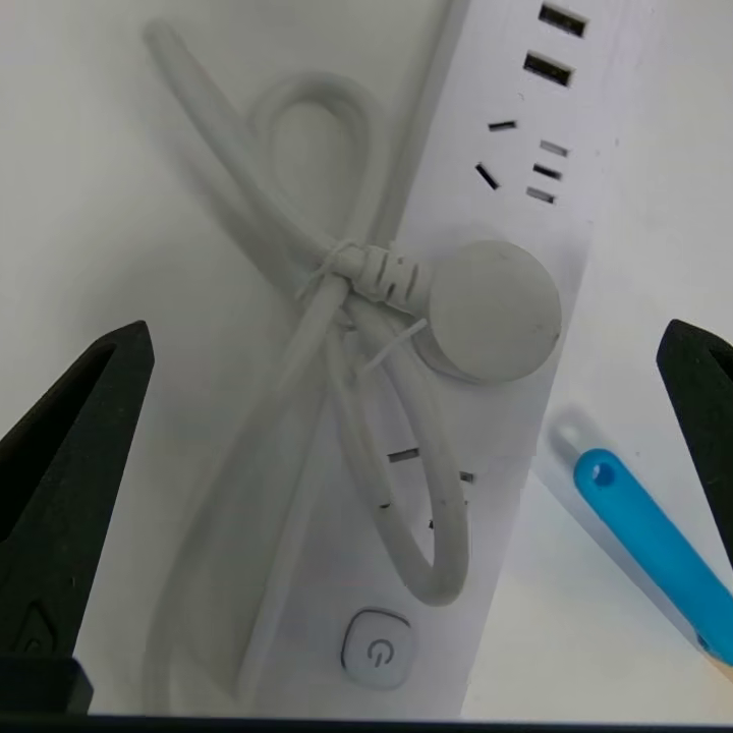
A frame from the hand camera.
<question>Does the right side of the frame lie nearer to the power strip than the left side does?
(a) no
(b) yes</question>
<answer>(b) yes</answer>
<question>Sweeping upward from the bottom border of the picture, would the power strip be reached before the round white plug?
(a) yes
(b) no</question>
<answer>(b) no</answer>
